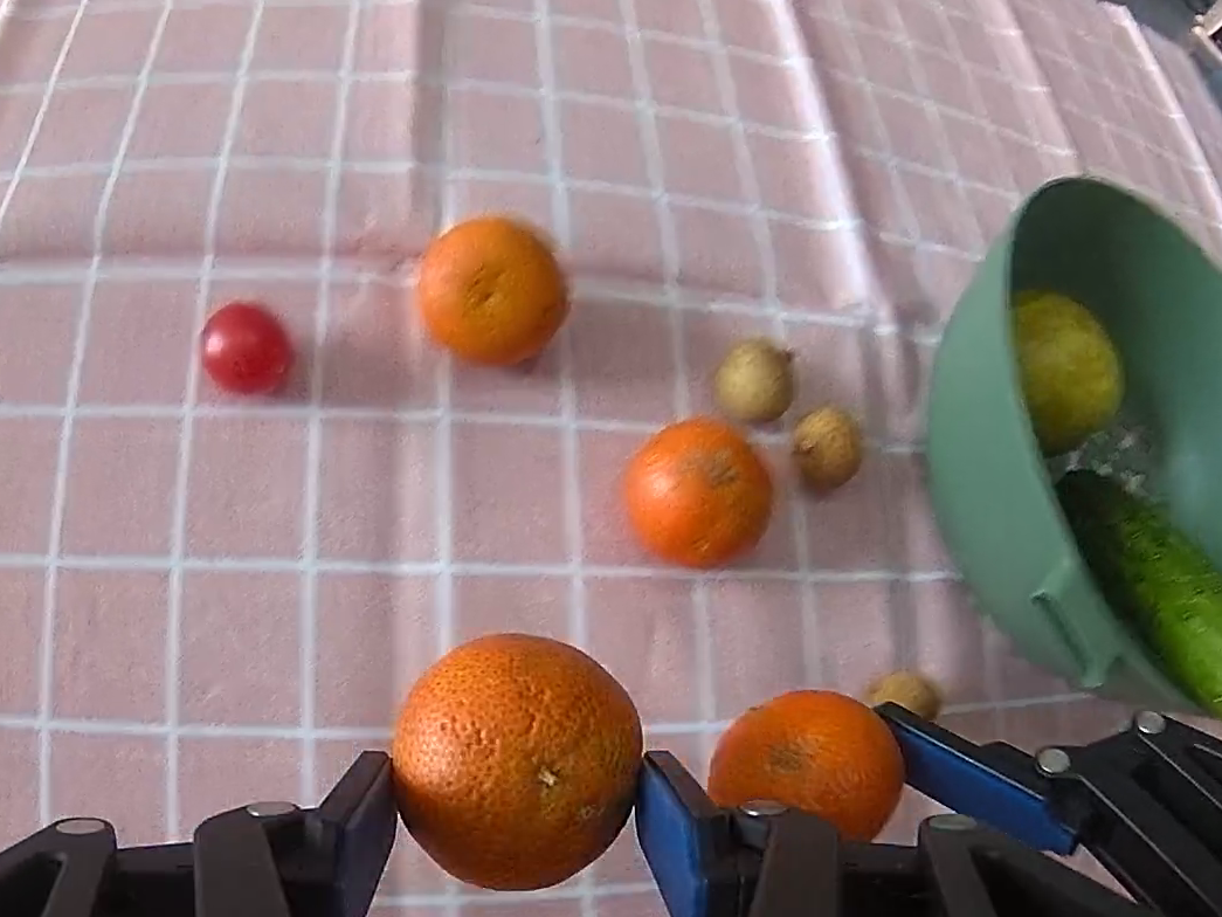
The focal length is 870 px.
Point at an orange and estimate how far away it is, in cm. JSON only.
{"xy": [517, 743], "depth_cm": 13.3}
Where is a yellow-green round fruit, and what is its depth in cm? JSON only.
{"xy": [1062, 346], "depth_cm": 25.0}
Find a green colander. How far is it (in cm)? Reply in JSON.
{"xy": [1206, 431], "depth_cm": 29.5}
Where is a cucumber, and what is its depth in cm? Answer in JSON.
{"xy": [1219, 648], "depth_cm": 19.4}
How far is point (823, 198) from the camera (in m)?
0.315
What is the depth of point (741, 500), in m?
0.237
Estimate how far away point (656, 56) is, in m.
0.316
